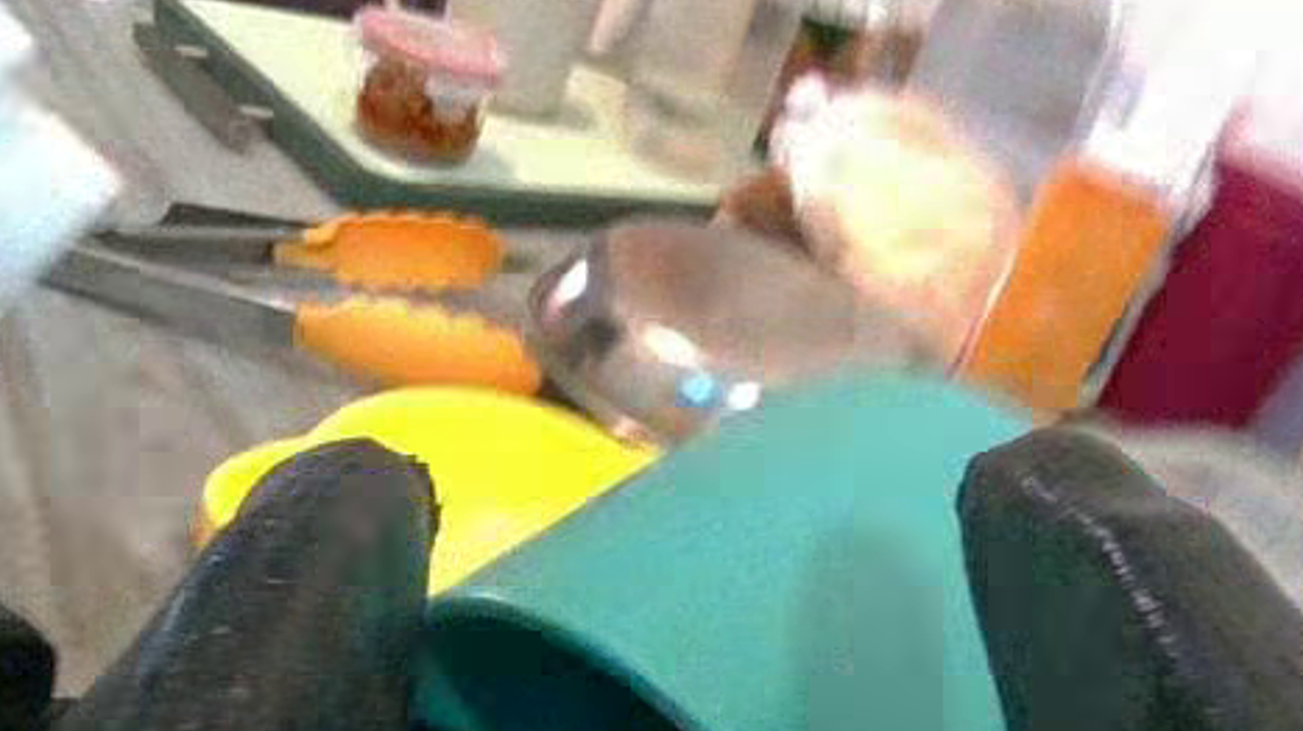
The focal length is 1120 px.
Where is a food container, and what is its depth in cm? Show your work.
Position in the image: (431, 73)
Edges: (406, 154), (435, 21)
Size in the image = √((435 - 406)² + (154 - 21)²) = 136 px
Real size ≈ 7.2 cm
Depth = focal length · real size / size in the image = 1120 · 7.2 / 136 = 59.3 cm
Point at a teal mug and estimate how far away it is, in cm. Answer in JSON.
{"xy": [726, 673], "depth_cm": 10.8}
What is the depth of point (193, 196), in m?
0.50
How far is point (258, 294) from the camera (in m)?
0.41
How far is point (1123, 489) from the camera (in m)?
0.08
